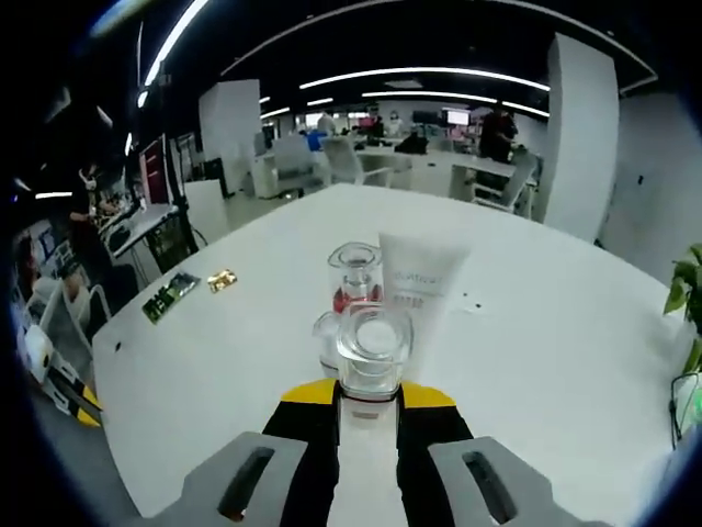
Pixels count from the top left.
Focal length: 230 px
What depth would a depth sensor at the camera report for point <286, 216>, in inches?
Answer:
~27.8 inches
What depth would a depth sensor at the camera report for point <242, 245>, in inches?
Answer:
~22.0 inches
What depth would a depth sensor at the camera report for point <414, 245>, in inches?
Answer:
~5.8 inches
What depth would a depth sensor at the camera report for point <412, 103>, in inches?
Answer:
~157.7 inches
What depth would a depth sensor at the camera report for point <246, 199>, in inches?
Answer:
~134.1 inches
What depth would a depth sensor at the camera report for point <363, 441>, in inches?
Answer:
~7.8 inches
Estimate the camera's range to point <313, 254>. In inches, please.
Answer:
~19.9 inches
